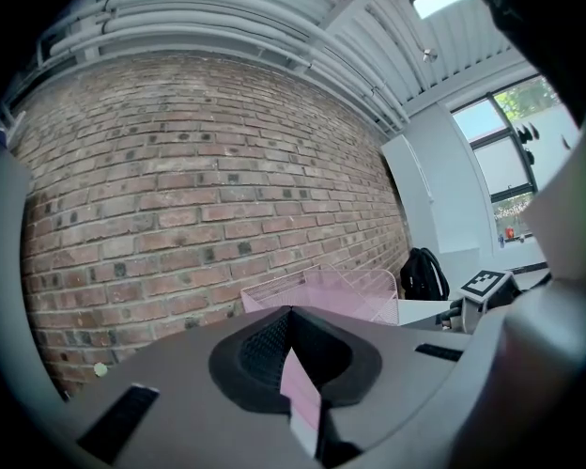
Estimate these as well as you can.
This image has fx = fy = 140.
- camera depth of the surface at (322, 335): 2.8 inches.
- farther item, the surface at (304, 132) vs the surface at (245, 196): The surface at (304, 132).
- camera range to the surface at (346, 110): 45.3 inches.
